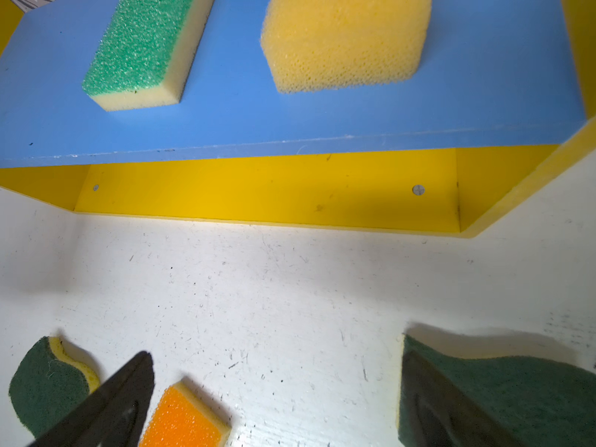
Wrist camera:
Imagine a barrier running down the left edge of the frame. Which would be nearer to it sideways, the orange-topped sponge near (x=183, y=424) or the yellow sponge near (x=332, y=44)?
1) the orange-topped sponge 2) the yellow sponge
1
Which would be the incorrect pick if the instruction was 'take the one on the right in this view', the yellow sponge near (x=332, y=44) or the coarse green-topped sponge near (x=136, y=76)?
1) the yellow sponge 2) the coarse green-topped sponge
2
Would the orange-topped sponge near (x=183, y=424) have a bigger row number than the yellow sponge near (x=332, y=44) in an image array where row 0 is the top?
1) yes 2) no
1
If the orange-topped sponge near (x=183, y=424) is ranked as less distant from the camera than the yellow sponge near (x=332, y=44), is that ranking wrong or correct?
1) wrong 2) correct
1
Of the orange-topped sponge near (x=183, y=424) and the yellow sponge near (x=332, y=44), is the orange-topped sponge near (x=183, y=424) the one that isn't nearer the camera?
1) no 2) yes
2
